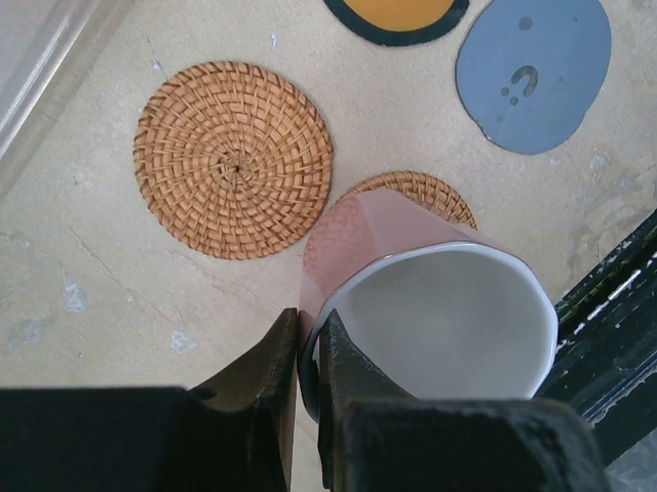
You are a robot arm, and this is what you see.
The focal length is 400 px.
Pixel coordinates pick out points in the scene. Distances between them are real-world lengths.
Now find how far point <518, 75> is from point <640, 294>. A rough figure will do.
They're about 7 in apart.
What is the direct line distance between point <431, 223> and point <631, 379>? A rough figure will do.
About 10 in apart.
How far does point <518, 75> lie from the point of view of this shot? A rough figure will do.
Roughly 8 in from the viewpoint.
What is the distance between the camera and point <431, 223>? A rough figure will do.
Maybe 6 in.
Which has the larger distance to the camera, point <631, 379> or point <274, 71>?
That would be point <631, 379>.
